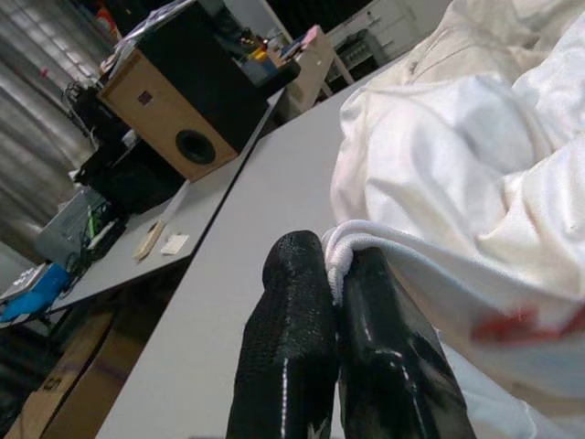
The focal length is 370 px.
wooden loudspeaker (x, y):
<179, 114>
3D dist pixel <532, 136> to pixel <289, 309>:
11 in
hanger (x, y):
Not in the image
